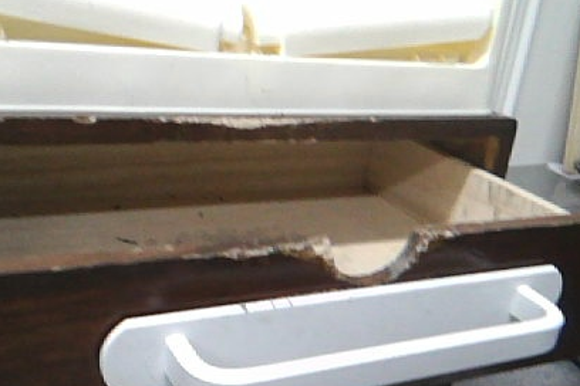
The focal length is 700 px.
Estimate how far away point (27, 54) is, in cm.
29.0
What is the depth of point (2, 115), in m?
0.290
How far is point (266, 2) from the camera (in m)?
0.339
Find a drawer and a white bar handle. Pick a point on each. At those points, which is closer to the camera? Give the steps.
Drawer: at (24, 382), depth ≈ 22.6 cm
White bar handle: at (336, 342), depth ≈ 26.1 cm
Comparison: 22.6 < 26.1
Closer: drawer
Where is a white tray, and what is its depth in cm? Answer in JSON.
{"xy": [195, 43], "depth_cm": 32.4}
